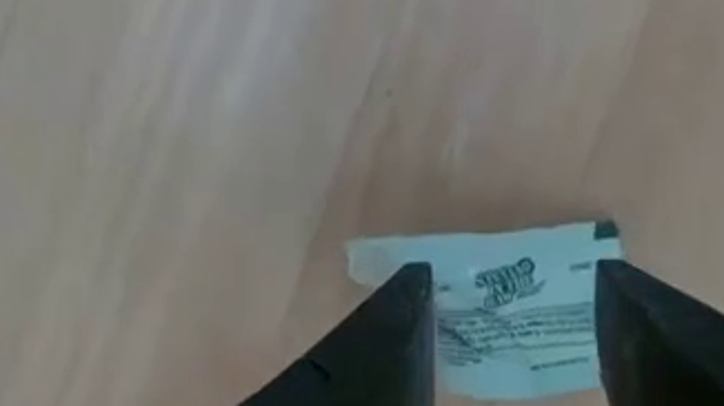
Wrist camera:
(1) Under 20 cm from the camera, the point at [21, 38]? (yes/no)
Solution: Yes
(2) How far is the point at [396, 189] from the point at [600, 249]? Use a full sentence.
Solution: The actual distance between the point at [396, 189] and the point at [600, 249] is close to 4 cm.
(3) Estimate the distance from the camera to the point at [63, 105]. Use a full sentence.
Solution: Seen from the camera, the point at [63, 105] lies at a depth of 14 cm.
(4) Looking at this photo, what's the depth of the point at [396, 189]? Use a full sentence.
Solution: From the viewpoint of this photo, the point at [396, 189] is 14 cm away.
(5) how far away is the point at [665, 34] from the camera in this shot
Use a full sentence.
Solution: From the lens, the point at [665, 34] is about 14 cm away.
